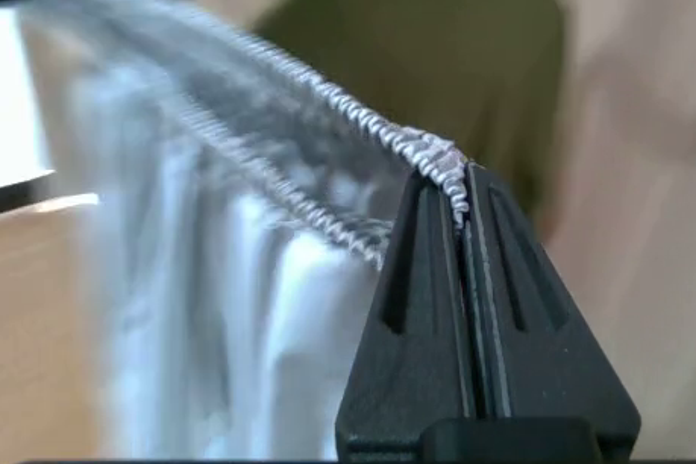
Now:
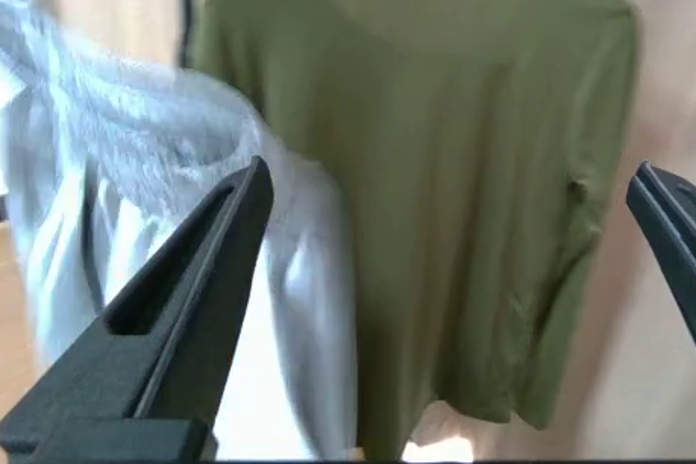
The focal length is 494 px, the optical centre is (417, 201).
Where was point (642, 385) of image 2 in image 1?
[639, 382]
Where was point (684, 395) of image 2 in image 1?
[681, 391]
